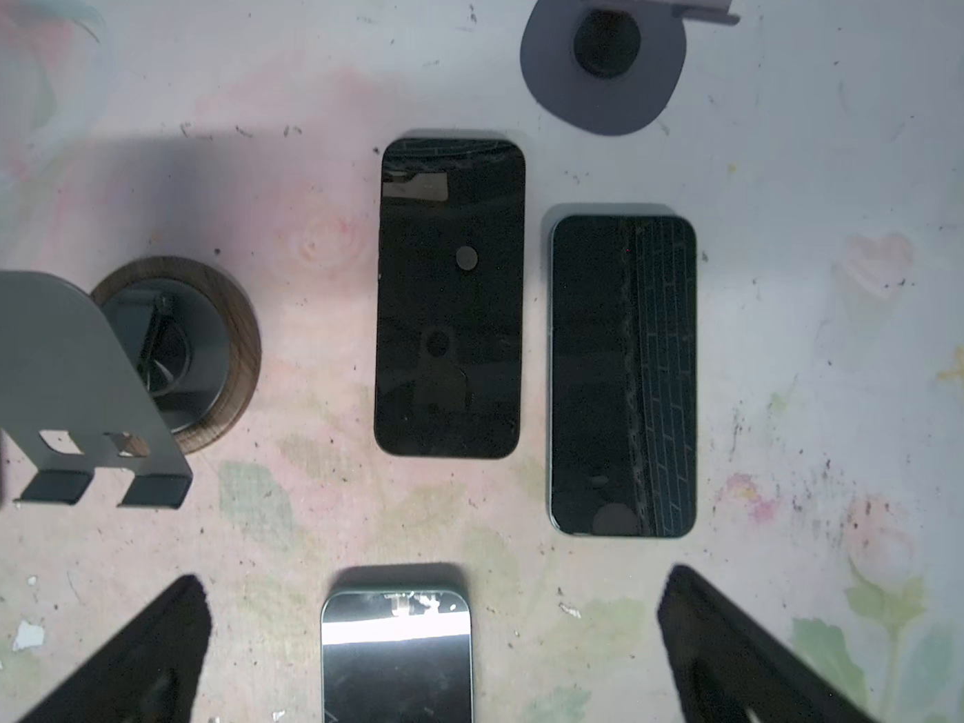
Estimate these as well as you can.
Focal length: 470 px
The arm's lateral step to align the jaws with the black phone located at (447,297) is 1 centimetre right.
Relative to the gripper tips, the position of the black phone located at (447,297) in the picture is higher.
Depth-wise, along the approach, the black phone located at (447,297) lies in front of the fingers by 15 centimetres.
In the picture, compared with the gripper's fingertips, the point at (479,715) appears lower.
